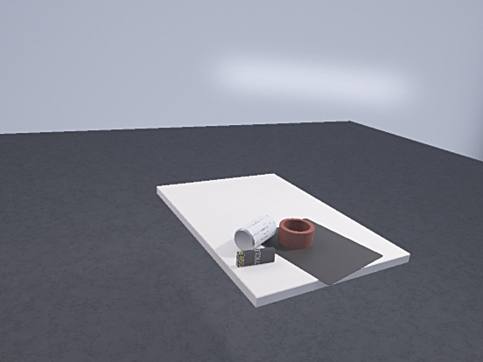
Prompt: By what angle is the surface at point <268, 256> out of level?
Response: 90°

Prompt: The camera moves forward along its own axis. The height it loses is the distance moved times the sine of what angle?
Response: 20°

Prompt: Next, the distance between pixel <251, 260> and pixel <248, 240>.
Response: 2.5 inches

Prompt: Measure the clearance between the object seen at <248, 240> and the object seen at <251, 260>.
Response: 1.2 inches

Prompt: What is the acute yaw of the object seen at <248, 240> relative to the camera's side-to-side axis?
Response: 55°

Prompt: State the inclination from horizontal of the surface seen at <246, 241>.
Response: 90°

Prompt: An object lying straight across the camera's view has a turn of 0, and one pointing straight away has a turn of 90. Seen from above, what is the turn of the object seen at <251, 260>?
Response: 20°

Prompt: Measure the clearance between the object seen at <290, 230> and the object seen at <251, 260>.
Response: 3.2 inches

